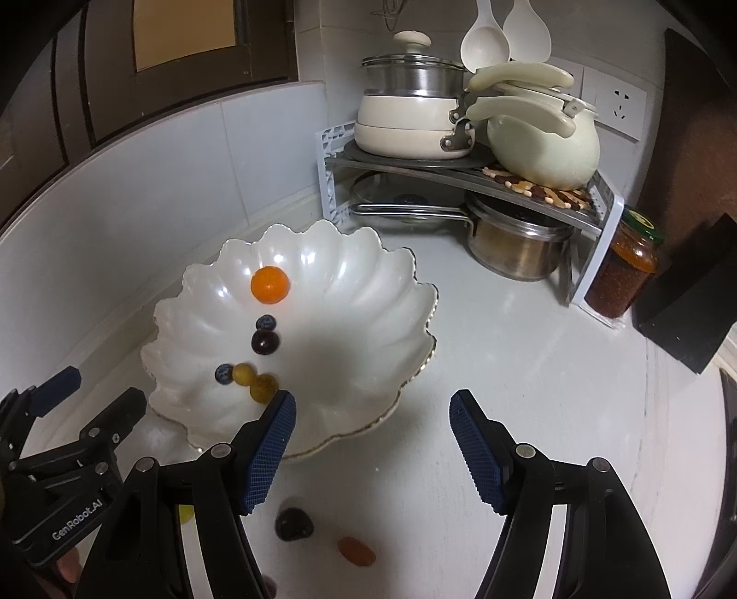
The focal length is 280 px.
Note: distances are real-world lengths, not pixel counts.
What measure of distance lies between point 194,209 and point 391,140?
0.271 metres

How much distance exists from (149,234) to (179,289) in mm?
88

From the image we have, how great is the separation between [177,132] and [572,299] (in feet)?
1.743

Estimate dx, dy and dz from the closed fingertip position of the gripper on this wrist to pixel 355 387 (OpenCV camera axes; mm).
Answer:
(-16, 26, 113)

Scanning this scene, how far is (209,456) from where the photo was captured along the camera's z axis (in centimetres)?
6.8

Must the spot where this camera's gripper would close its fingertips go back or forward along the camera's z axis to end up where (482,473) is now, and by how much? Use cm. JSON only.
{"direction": "back", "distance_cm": 5.6}

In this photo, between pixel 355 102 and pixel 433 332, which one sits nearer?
pixel 433 332

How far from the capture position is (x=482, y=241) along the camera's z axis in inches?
13.81

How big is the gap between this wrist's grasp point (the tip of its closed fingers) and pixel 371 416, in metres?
0.050

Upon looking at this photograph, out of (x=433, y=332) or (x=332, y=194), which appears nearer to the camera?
(x=433, y=332)

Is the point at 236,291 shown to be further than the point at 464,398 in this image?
Yes

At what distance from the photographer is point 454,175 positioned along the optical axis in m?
0.296

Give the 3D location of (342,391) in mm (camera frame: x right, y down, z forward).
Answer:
(-26, 66, 243)

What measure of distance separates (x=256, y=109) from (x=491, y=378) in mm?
446

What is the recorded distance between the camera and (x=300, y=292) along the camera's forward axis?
0.332m

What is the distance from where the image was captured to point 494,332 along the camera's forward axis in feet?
0.968

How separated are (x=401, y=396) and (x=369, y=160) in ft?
0.936

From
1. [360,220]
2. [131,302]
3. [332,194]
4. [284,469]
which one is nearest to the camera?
[284,469]

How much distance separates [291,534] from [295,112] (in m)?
0.506

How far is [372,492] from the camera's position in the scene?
19.0cm

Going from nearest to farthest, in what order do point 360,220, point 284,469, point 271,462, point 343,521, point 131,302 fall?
point 271,462, point 343,521, point 284,469, point 131,302, point 360,220

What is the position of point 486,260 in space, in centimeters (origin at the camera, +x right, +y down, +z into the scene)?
(15.5, -7.6, 36.2)

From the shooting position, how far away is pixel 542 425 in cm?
21.6

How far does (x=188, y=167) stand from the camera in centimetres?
26.5

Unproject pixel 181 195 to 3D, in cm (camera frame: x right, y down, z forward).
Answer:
(-24.4, -15.5, 27.8)

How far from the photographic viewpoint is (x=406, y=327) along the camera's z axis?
0.261 metres

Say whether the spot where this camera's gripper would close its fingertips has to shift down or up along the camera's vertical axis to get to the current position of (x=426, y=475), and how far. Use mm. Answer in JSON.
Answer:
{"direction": "down", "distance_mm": 89}
